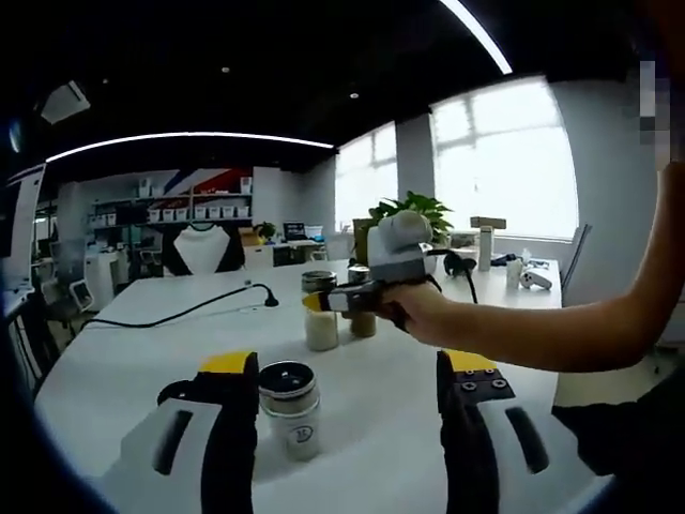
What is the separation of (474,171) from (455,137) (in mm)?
515

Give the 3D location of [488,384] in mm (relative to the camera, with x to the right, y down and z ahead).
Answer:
(58, 55, 70)

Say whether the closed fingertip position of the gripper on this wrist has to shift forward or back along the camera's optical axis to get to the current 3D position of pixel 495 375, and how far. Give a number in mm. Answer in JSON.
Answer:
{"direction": "back", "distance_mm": 49}

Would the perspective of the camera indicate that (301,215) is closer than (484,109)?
No

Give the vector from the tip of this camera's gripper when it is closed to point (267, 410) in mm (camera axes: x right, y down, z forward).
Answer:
(-56, 61, 0)

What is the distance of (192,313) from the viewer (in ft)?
1.441

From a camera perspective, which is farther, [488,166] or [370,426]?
[488,166]

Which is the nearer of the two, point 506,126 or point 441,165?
point 506,126

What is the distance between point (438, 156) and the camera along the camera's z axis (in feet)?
8.138

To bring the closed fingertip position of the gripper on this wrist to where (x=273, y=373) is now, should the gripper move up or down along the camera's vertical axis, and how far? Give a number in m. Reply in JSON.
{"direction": "down", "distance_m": 0.036}

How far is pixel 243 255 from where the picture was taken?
1.113 m

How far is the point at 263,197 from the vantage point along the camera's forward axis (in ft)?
15.674

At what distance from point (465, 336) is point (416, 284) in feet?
0.258

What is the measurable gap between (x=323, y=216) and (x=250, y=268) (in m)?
2.469

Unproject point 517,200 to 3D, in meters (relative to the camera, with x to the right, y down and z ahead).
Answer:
(1.680, -0.541, 1.745)

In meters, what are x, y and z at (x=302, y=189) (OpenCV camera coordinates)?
(-1.173, -1.641, 5.367)

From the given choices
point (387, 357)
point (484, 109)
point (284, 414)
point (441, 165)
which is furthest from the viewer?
point (441, 165)

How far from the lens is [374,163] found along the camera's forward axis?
344.1cm

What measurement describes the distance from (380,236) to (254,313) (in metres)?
0.387

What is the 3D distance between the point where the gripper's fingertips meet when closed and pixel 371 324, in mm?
278

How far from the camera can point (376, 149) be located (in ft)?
11.069

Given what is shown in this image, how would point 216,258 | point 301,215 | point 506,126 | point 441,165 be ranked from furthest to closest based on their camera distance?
point 301,215 > point 441,165 > point 506,126 > point 216,258

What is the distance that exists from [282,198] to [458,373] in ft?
17.699

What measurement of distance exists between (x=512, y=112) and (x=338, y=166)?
3.343m

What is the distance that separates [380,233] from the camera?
0.243 m

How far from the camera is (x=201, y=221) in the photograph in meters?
3.988

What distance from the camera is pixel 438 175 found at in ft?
8.210
